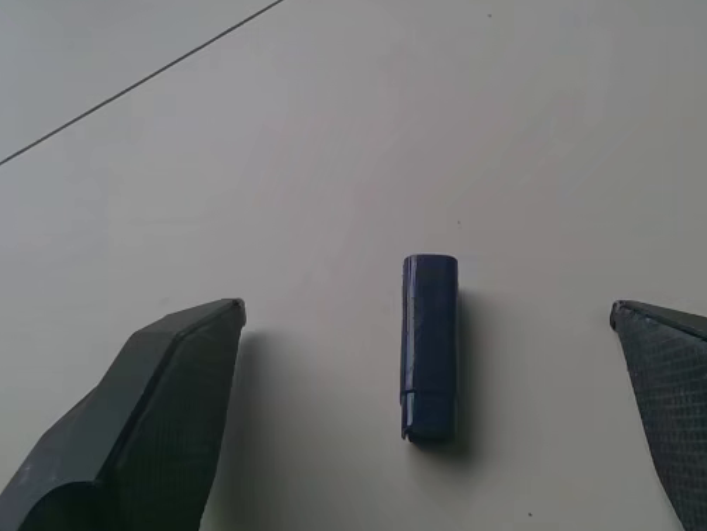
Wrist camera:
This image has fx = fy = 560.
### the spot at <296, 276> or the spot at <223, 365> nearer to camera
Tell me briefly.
The nearer one is the spot at <223, 365>.

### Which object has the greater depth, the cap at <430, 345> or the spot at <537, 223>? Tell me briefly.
The spot at <537, 223> is further away.

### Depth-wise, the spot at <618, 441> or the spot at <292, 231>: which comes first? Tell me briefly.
The spot at <618, 441> sits closer.

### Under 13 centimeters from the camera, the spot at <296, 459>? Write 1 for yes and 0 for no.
1

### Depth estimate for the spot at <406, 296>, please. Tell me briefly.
Its depth is about 10.1 centimeters.

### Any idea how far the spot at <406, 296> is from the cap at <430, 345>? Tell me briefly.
1.1 centimeters or so.

